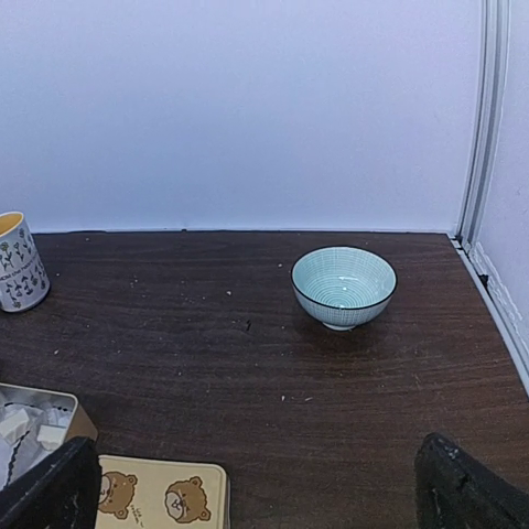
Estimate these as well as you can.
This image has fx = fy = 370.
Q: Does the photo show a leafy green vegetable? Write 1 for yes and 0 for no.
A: 0
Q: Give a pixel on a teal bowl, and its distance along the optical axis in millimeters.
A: 344,285, 419 millimetres
